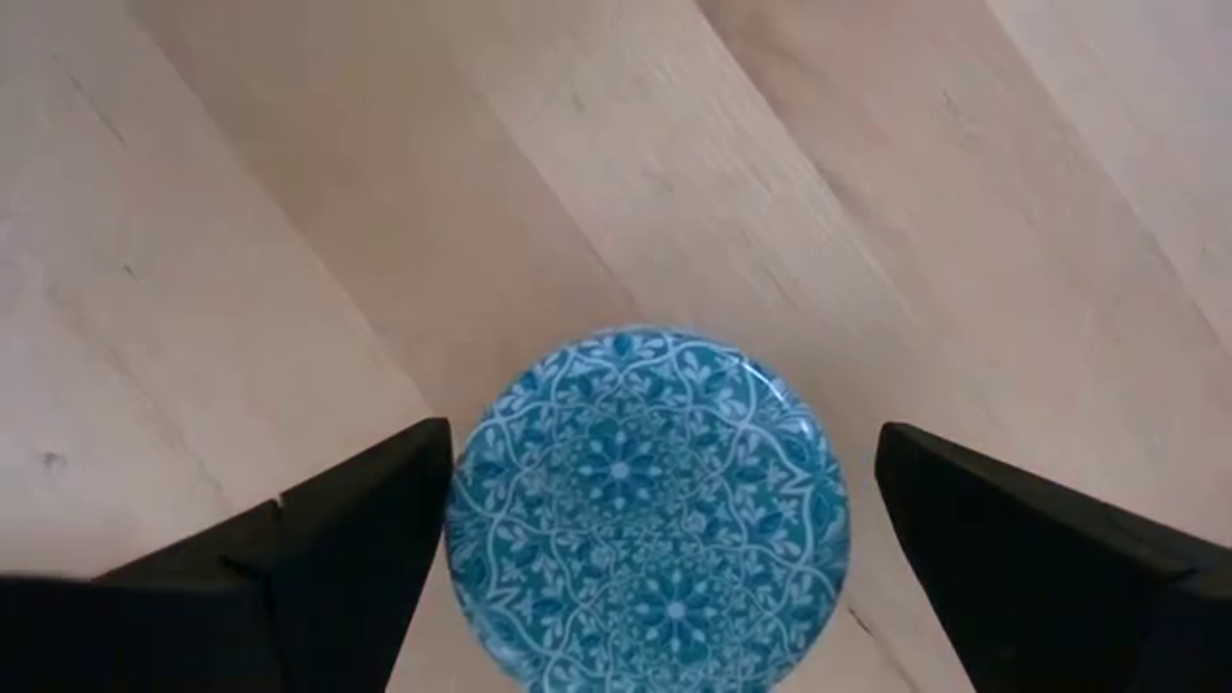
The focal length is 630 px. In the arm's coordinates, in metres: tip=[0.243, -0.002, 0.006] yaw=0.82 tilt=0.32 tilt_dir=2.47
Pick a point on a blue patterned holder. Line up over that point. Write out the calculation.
Blue patterned holder: pixel (647, 536)
Going straight down, the gripper lands at: (674, 453)
Offset right in the image ≈ -0.005 m
Offset up in the image ≈ -0.009 m
Image right, in the arm's axes = (cos(yaw), sin(yaw)) = (cos(0.82), sin(0.82)) = (0.682, 0.731)
Image up, in the arm's axes = (-sin(yaw), cos(yaw)) = (-0.731, 0.682)
Move = offset right × image right + offset up × image up = -0.005 × (0.682, 0.731) + (-0.009) × (-0.731, 0.682) = (0.003, -0.010) m
Target = tip + move = (0.243, -0.002) + (0.003, -0.010) = (0.246, -0.012) m
Length of the move = √(0.003² + (-0.010)²) = 0.010 m
Lined up before the move (within 0.02 m)? 0.010 < 0.02, so yes
